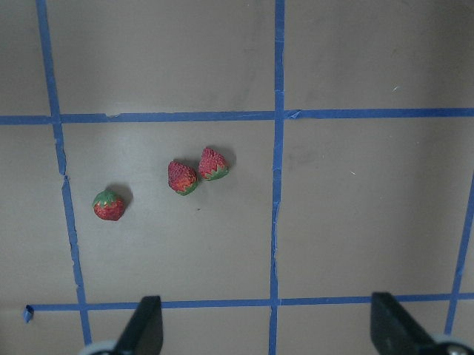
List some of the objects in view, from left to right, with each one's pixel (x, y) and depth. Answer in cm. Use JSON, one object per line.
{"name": "red strawberry", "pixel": [107, 205], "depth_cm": 37.2}
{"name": "red strawberry", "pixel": [183, 180], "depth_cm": 36.7}
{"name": "red strawberry", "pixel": [212, 166], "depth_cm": 36.3}

